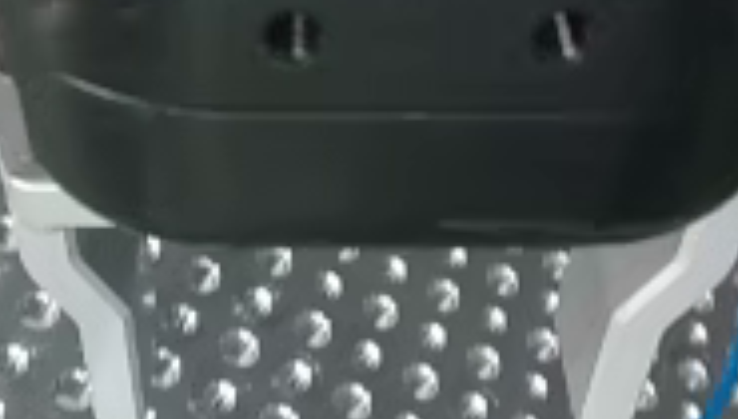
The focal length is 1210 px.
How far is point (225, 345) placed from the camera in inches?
10.36

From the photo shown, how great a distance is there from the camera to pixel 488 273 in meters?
0.311

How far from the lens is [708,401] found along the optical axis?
316 mm

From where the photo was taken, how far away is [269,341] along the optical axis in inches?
10.58

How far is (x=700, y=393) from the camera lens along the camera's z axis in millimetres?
318

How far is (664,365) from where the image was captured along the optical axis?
31.9cm

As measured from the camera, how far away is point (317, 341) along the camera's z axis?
0.277m

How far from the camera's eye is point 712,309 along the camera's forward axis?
0.341m
